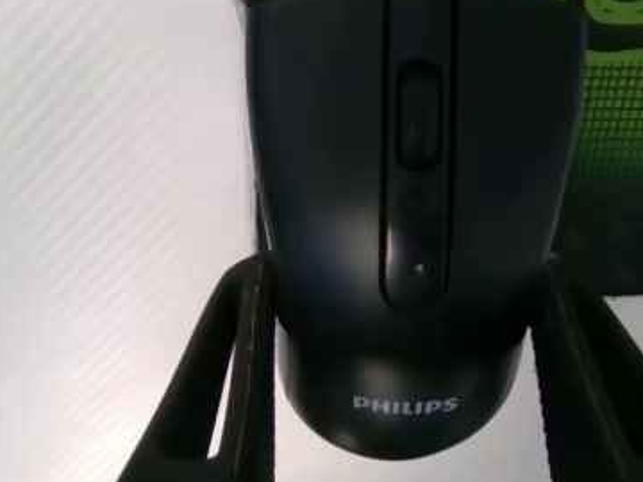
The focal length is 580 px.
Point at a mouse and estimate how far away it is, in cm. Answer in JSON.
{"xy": [413, 74], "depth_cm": 8.9}
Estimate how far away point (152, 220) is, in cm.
20.8
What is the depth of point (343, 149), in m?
0.10
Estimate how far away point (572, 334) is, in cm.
9.7
